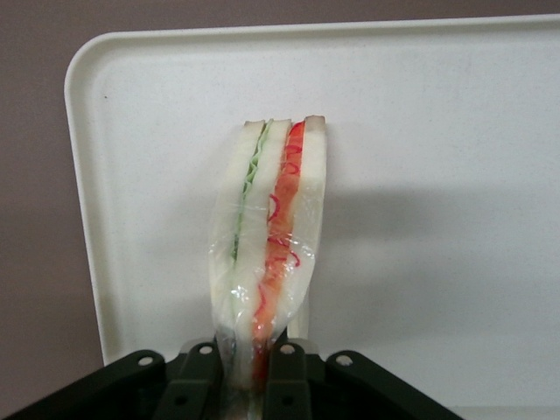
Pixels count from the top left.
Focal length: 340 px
(1) distance camera the spot at pixel 48,197
I need it in cm. Roughly is fine. Return JSON.
Solution: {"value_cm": 22}
(2) Depth-wise, which is further back, the sandwich located at 267,262 or the spot at pixel 163,162? Return JSON.
Solution: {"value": "spot at pixel 163,162"}
(3) How far does the spot at pixel 401,103 sit from the sandwich located at 267,262 (cm)? Roughly is fine. Return JSON.
Solution: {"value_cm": 13}
